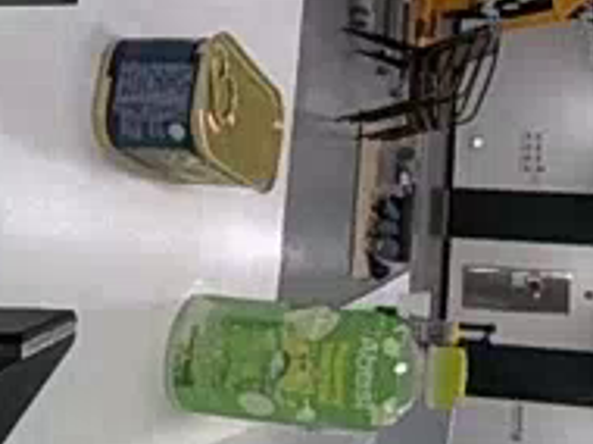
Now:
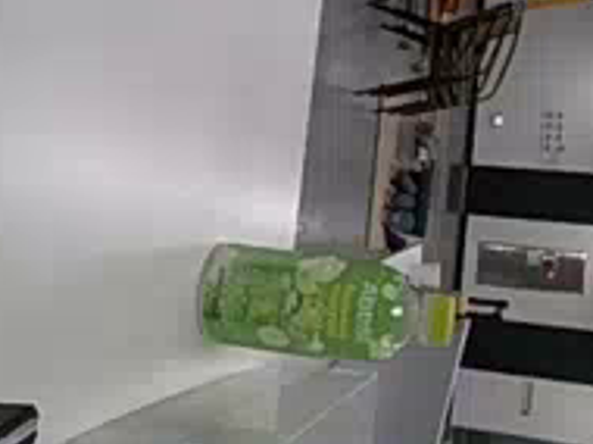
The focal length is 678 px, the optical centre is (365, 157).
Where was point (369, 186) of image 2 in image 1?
[351, 213]
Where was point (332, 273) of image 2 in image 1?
[323, 328]
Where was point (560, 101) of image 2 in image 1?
[538, 122]
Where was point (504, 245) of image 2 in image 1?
[488, 267]
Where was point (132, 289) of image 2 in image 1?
[84, 362]
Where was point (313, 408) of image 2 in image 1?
out of view
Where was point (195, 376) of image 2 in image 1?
out of view
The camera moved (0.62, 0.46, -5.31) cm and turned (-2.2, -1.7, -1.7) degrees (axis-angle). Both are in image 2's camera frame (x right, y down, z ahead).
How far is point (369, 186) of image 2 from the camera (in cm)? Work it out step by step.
Same point in image 1: (351, 213)
Lens distortion: small
With the camera's turn undone = (351, 213) rotated by (2.2, 1.7, 1.7) degrees = (370, 187)
Disparity in x = 370 − 369 = 1 px, too small to triangulate
Depth by eye ≈ 455.7 cm
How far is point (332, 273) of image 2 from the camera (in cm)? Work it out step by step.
Same point in image 1: (323, 328)
Lens distortion: small
With the camera's turn undone = (323, 328) rotated by (2.2, 1.7, 1.7) degrees = (339, 299)
Disparity in y = 299 − 273 = 26 px
Pixels from centre = 299 − 157 = 142 px
Depth = (focal length × move down − pixels from centre × move ahead) / disparity = (678 × 0.46 − 142 × (-5.31)) / 26 = (311.88 − (-754.02)) / 26 = 1065.9 / 26 = 41.0 cm
